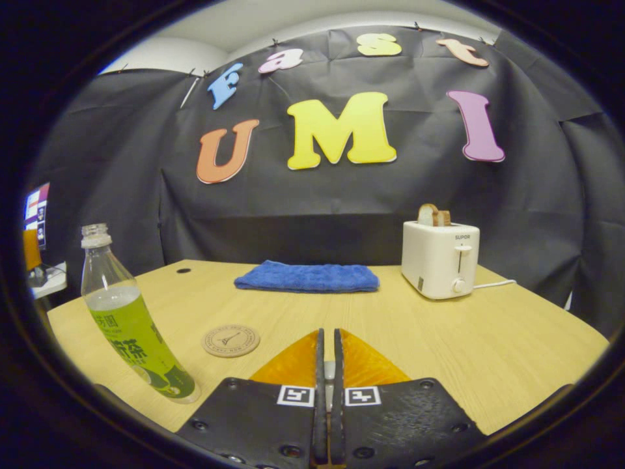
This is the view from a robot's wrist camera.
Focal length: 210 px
Where along the depth axis is the spot at pixel (x=332, y=96), counting from the camera? Roughly is fine.
Answer:
about 0.59m
Find a white toaster. Give the pixel, then the depth in m.
Answer:
(x=441, y=259), 0.33m
Looking at this photo, what's the depth of the folded blue towel? Roughly is fine.
Answer:
about 0.50m
Length of the straight line joining the spot at pixel (x=506, y=238) and the table near (x=487, y=339)? Roughly is fine.
Answer:
about 0.48m
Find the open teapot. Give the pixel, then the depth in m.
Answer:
I don't see any open teapot in this image.
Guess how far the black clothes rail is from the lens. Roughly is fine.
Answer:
No black clothes rail in view, so I can't say.
Under 1.4m from the camera, the spot at pixel (x=380, y=126)? (yes/no)
Answer:
yes
